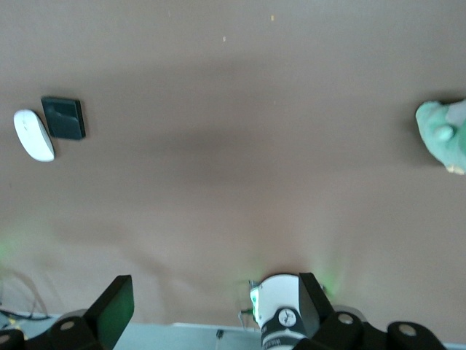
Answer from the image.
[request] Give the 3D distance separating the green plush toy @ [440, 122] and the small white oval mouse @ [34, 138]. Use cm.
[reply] 75.5 cm
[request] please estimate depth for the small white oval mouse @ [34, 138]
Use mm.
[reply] About 594 mm.
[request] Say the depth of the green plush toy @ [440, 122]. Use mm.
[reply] Around 417 mm.
